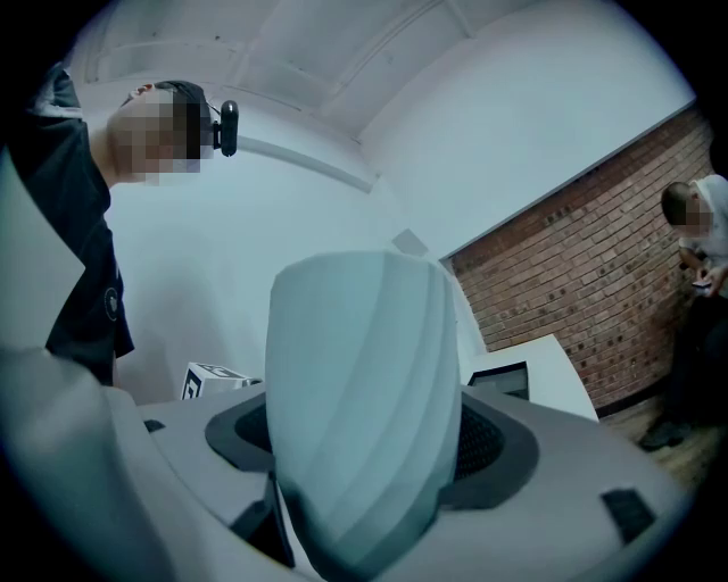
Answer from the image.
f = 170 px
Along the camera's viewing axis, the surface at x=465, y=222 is 897 mm out.
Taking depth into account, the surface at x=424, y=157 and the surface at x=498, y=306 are 1139 mm apart.
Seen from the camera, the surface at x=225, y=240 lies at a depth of 459 mm.
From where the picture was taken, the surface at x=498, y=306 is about 902 mm away.
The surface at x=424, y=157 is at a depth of 1009 mm.
